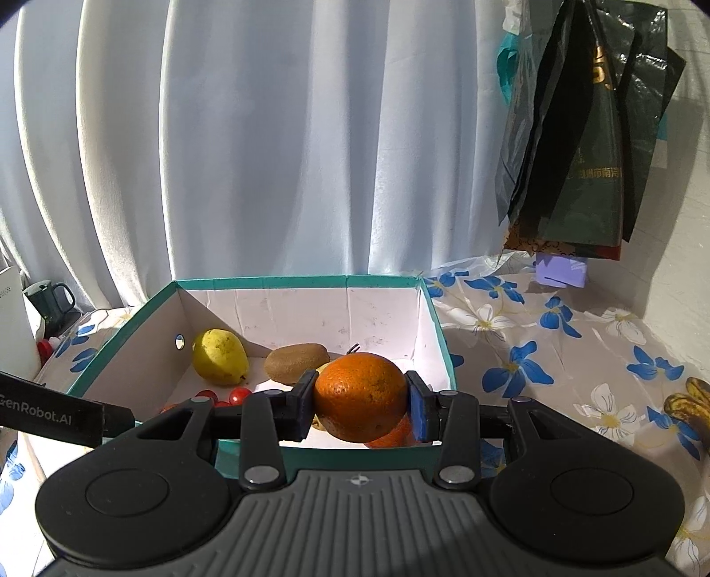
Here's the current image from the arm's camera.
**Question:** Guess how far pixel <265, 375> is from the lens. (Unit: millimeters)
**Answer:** about 365 mm

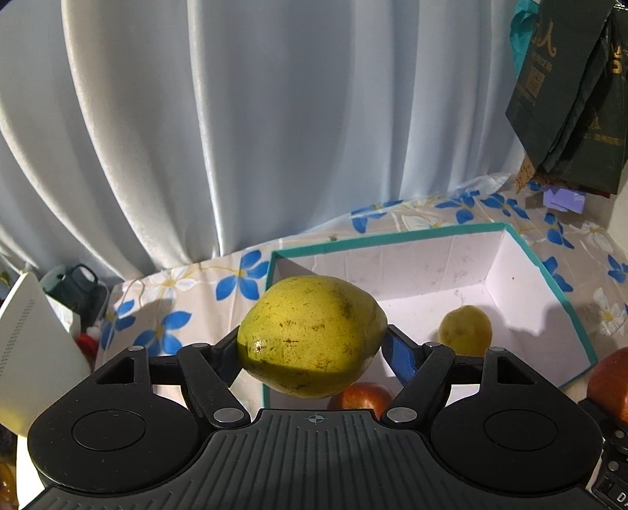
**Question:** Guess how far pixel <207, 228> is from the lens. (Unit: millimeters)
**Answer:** about 443 mm

